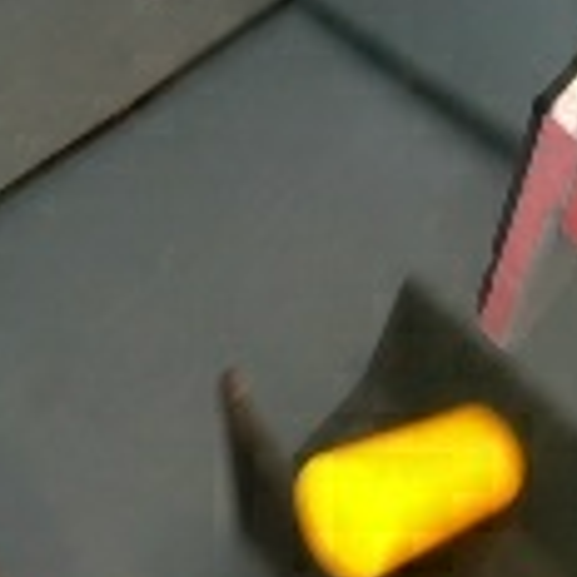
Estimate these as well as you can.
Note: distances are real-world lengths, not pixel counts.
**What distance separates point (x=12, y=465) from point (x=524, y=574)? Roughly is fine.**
0.22 m

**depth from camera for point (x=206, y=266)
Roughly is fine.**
0.40 m

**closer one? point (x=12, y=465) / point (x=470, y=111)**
point (x=12, y=465)

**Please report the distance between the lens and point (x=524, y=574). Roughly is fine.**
0.30 m

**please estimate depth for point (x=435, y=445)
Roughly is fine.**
0.27 m

